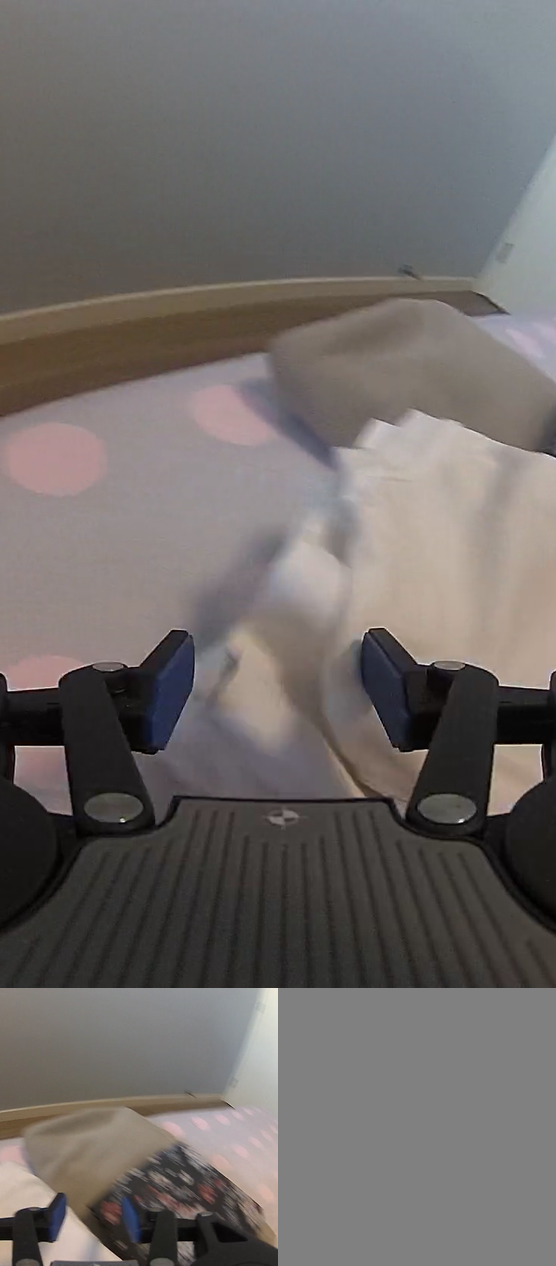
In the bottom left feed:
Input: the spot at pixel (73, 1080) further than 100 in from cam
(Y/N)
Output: N
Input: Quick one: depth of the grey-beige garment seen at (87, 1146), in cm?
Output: about 39 cm
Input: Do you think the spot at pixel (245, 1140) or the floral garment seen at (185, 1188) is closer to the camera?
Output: the floral garment seen at (185, 1188)
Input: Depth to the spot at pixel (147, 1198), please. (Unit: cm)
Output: about 29 cm
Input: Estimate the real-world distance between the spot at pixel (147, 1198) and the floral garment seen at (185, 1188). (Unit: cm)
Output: about 7 cm
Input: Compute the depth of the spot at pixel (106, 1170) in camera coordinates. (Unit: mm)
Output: about 356 mm
